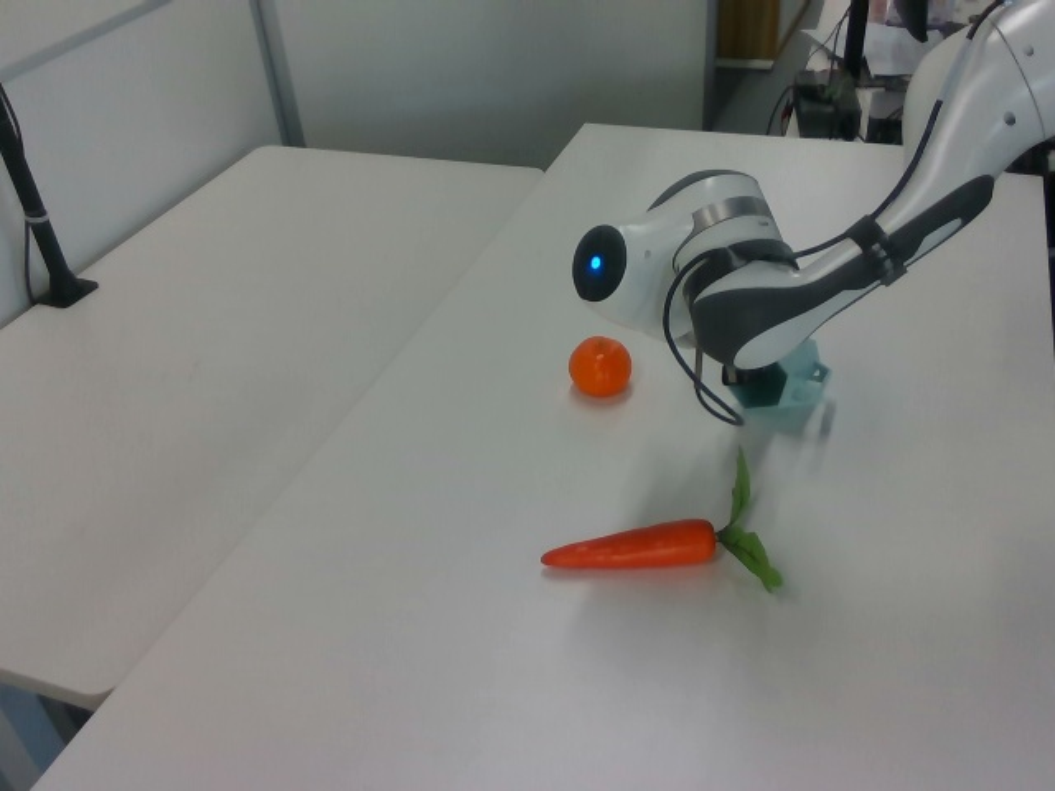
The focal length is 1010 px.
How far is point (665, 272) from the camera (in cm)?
89.0
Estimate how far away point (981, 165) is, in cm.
77.3
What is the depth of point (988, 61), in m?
0.76
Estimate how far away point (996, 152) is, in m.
0.78
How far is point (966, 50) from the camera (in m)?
0.77
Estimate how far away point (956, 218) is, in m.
0.79
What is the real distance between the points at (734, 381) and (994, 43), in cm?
42.1
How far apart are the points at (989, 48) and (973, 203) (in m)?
0.12
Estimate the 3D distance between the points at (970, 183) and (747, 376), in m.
0.35
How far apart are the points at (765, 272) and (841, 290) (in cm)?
6.2
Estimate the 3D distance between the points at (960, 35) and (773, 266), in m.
0.23
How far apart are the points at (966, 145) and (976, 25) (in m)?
0.10
